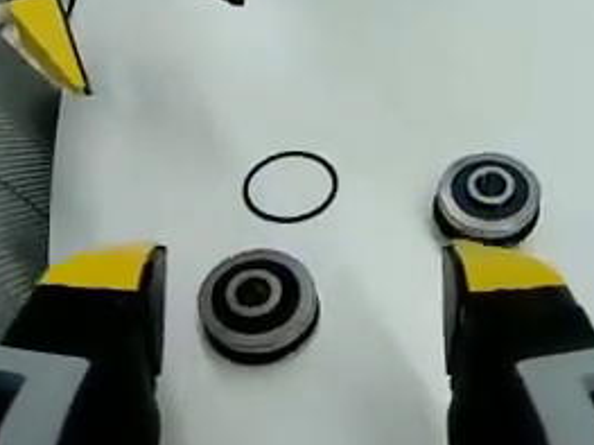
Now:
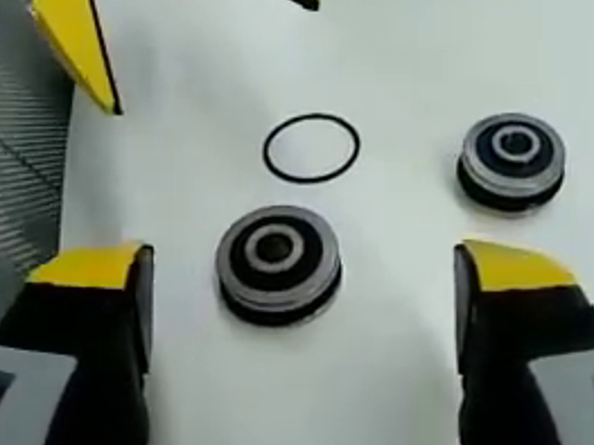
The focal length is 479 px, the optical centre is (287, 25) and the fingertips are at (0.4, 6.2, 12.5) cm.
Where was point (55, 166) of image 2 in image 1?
[41, 190]
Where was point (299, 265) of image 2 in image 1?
[277, 309]
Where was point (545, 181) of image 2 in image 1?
[520, 221]
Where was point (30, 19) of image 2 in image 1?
[10, 45]
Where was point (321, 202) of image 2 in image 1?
[300, 243]
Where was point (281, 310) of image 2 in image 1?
[261, 351]
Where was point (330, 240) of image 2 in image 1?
[308, 284]
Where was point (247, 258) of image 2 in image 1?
[227, 303]
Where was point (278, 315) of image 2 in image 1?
[260, 355]
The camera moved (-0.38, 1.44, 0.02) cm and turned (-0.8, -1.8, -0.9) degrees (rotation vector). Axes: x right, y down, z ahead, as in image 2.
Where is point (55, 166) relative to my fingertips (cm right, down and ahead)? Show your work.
Match in image 1: (41, 190)
Lens distortion: too large to triangulate
Depth ≈ 24.6 cm
Right of the camera ≈ -13.5 cm
Down from the camera ≈ 8.2 cm
Offset = (right, down, depth) - fingertips = (-13.5, 8.2, 24.6) - (0.4, 6.2, 12.5) = (-13.9, 2.0, 12.1) cm
Between the fingers? no
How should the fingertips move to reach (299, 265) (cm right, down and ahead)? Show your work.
Match in image 1: (277, 309)
Lens distortion: too large to triangulate
Depth ≈ 13.9 cm
Right of the camera ≈ 0.4 cm
Down from the camera ≈ 7.7 cm
Offset = (right, down, depth) - fingertips = (0.4, 7.7, 13.9) - (0.4, 6.2, 12.5) = (0.0, 1.5, 1.4) cm
Between the fingers? maybe
